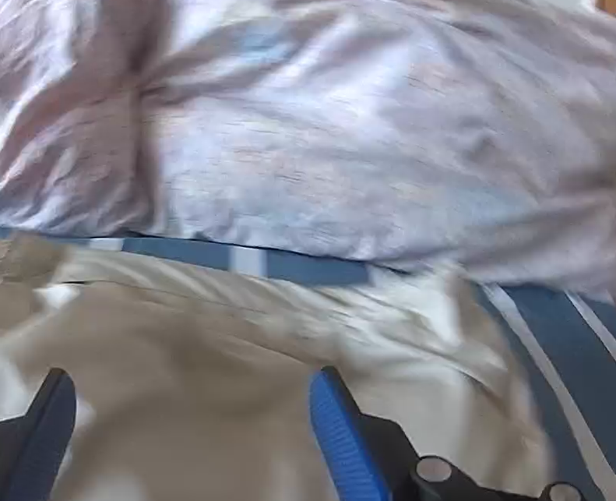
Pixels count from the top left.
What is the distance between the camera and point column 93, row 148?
Seen from the camera, point column 93, row 148 lies at a depth of 15.3 in.
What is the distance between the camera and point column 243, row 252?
Seen from the camera, point column 243, row 252 lies at a depth of 17.2 in.
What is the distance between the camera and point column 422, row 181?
Seen from the camera, point column 422, row 181 lies at a depth of 16.5 in.
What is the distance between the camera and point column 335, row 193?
Seen from the camera, point column 335, row 193 lies at a depth of 16.5 in.
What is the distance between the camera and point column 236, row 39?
Seen from the camera, point column 236, row 39 lies at a depth of 16.0 in.
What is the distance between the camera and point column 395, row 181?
Seen from the camera, point column 395, row 181 lies at a depth of 16.5 in.
